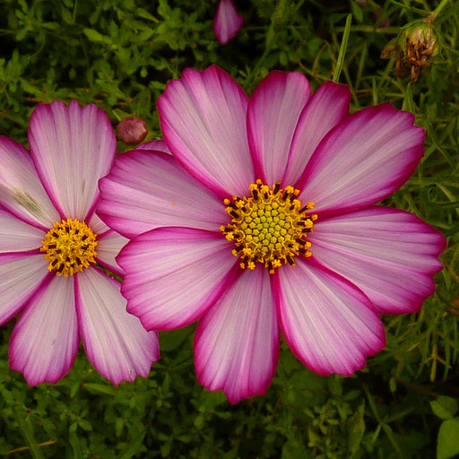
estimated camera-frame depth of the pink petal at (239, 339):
18 centimetres
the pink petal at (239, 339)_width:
2 centimetres
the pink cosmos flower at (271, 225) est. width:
7 centimetres
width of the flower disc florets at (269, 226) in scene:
2 centimetres
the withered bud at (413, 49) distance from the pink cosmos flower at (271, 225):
5 centimetres
